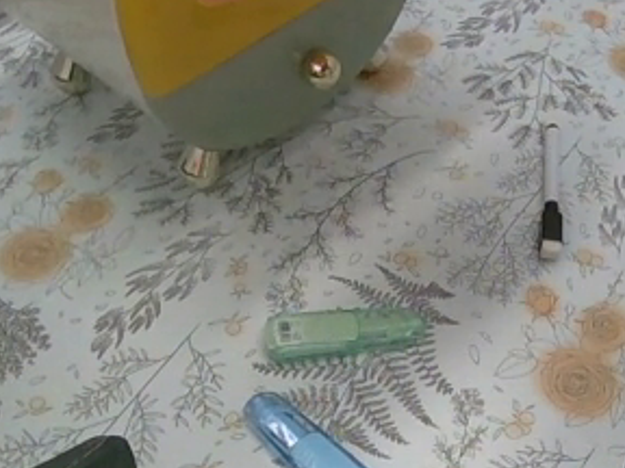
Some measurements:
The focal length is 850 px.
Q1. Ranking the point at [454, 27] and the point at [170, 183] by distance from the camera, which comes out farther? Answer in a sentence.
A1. Ranking the point at [454, 27] and the point at [170, 183] by depth, the farther comes out as the point at [454, 27].

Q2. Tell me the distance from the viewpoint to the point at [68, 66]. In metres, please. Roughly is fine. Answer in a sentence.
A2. The camera sees the point at [68, 66] at a depth of 0.59 metres.

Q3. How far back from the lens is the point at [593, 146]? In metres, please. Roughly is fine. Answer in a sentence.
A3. Looking through the camera, the point at [593, 146] is about 0.56 metres away.

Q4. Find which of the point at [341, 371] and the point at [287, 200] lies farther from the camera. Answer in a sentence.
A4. Out of the point at [341, 371] and the point at [287, 200], the one further from the camera is the point at [287, 200].

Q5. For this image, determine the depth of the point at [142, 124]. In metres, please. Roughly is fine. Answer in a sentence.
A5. The estimated depth of the point at [142, 124] from the camera is 0.57 metres.

